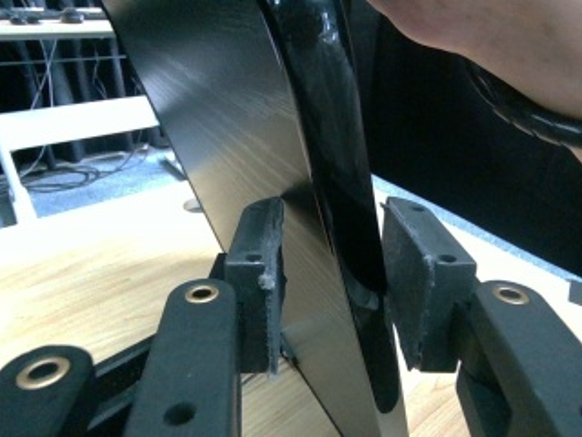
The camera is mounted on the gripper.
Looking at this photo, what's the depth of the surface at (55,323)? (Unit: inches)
14.4in
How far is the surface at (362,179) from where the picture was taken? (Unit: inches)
3.5in
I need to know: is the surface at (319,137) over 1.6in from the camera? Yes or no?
Yes
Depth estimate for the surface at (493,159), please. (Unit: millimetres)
1243mm
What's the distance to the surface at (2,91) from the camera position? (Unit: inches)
67.7in
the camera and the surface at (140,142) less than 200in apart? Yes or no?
Yes
